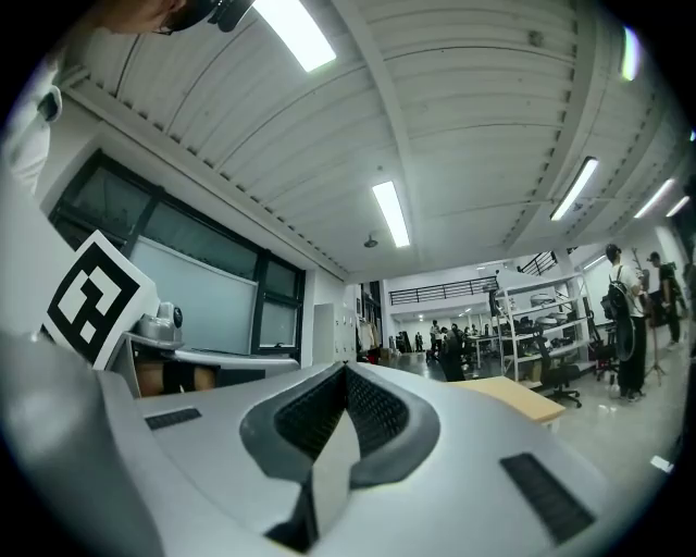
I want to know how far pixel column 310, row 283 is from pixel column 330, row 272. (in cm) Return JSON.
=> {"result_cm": 67}
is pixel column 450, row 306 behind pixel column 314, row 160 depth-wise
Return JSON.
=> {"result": true}
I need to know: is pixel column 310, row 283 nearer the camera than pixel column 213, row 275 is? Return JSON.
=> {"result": false}
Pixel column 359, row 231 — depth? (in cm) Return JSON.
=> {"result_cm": 252}
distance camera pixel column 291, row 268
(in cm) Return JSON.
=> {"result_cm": 302}
